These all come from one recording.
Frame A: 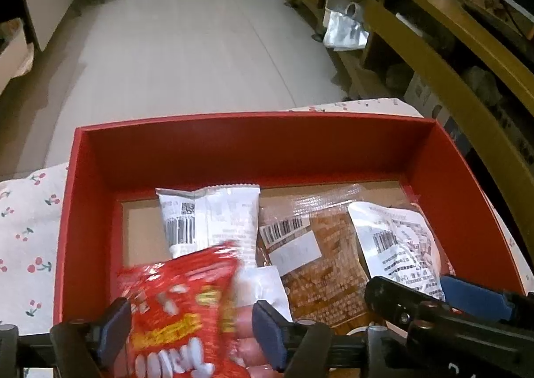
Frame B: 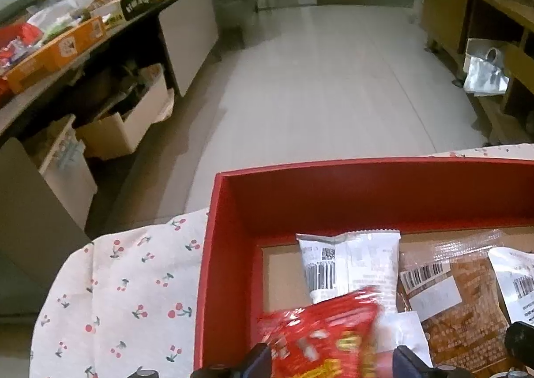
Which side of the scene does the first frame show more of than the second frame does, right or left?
right
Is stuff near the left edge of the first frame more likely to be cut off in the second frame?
no
